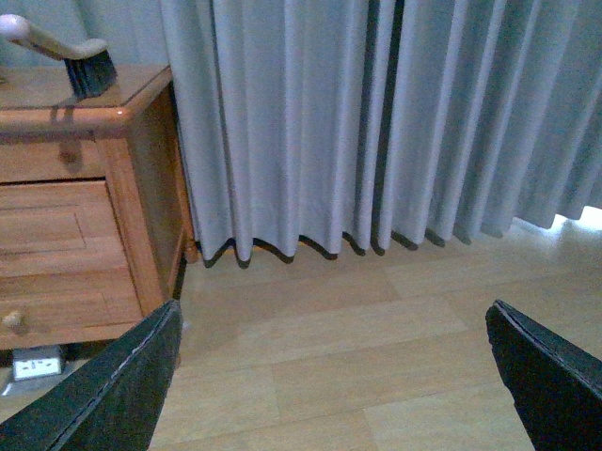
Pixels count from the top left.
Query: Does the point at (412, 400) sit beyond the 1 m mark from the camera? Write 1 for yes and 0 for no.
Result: 0
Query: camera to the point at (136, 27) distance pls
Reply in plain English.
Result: Roughly 0.756 m from the viewpoint.
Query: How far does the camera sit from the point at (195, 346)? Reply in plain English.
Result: Close to 0.835 m.
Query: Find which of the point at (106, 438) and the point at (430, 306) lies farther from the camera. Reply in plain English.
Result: The more distant is the point at (430, 306).
